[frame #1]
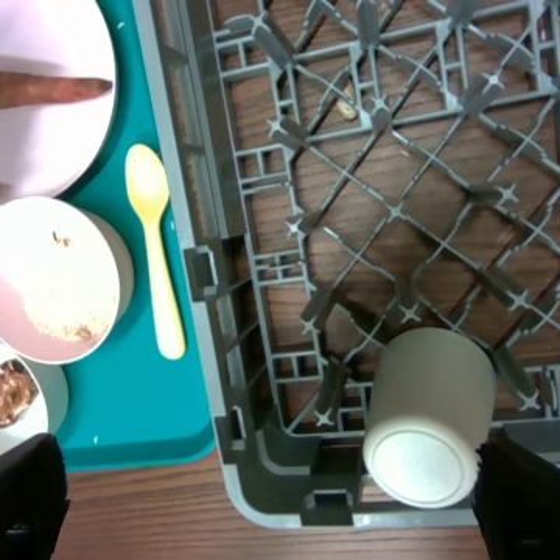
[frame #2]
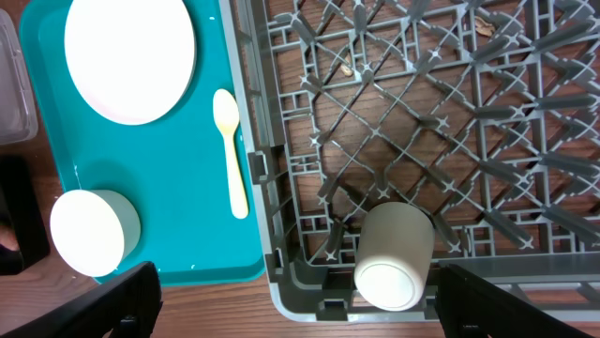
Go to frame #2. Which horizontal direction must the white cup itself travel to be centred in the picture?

left

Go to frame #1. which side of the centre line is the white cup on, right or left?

right

